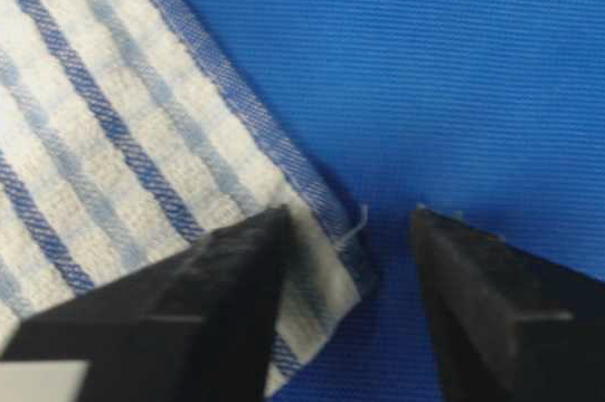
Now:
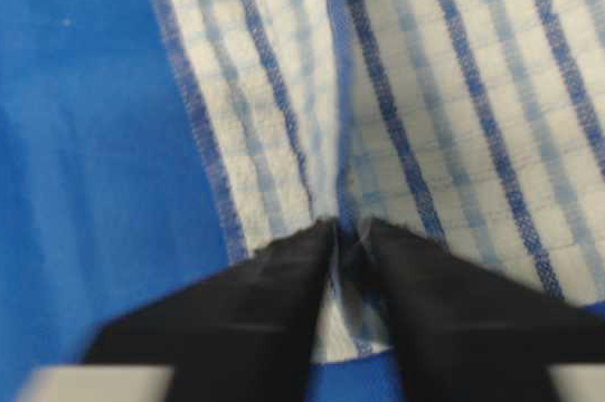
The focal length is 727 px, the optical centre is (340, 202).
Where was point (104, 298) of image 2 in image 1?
out of view
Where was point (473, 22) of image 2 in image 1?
out of view
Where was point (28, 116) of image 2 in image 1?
out of view
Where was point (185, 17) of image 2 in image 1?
out of view
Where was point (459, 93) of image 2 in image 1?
out of view
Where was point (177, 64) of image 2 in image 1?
out of view
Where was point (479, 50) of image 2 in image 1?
out of view
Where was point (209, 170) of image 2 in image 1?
out of view
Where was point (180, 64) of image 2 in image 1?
out of view
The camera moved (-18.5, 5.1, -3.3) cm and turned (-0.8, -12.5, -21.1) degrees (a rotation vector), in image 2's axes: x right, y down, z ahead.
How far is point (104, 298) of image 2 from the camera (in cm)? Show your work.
Match in image 1: out of view, so can't triangulate
Depth ≈ 23.2 cm
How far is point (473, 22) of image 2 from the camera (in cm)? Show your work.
Match in image 1: out of view, so can't triangulate
Depth ≈ 23.1 cm
